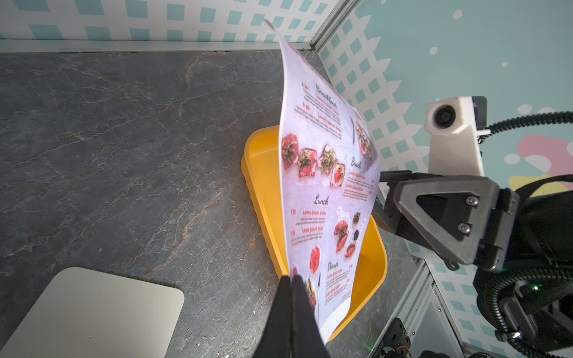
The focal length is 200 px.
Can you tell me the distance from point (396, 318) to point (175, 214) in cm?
56.2

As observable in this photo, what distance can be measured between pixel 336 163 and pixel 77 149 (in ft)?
1.173

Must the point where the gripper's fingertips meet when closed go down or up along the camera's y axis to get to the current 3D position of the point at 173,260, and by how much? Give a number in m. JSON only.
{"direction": "down", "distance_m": 0.072}

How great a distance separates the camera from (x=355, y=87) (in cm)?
61.9

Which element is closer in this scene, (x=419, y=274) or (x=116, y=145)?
(x=116, y=145)

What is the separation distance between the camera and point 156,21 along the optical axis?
1.197 feet

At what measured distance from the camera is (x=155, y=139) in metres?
0.330

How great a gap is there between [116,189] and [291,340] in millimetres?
337

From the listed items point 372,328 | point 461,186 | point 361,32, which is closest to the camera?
point 461,186

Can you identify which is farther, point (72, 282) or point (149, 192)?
point (149, 192)

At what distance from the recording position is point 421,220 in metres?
0.145

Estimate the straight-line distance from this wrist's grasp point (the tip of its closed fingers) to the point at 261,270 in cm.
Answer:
29.7

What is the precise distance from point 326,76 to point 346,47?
0.096 meters

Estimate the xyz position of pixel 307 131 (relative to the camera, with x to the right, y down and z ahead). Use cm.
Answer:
(0.9, -1.9, 9.7)

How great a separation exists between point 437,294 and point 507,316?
519 mm

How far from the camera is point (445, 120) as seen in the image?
0.589 ft

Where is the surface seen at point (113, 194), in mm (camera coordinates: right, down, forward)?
(-250, 27, 285)

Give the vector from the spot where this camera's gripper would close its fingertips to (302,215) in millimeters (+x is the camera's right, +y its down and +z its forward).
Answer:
(7, -32, 1)

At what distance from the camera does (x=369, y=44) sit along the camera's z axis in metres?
0.550

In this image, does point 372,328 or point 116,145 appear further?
point 372,328

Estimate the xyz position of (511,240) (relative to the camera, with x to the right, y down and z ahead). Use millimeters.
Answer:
(177, 50, 159)

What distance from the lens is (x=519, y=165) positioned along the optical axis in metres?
0.408

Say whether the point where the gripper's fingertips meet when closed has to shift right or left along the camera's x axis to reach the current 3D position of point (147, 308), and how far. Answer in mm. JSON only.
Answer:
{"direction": "left", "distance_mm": 188}

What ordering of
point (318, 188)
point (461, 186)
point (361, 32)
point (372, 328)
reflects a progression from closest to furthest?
point (318, 188) → point (461, 186) → point (372, 328) → point (361, 32)

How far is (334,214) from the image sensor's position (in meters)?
0.128

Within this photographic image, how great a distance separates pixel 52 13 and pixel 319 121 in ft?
1.449

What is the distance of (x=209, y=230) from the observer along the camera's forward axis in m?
0.337
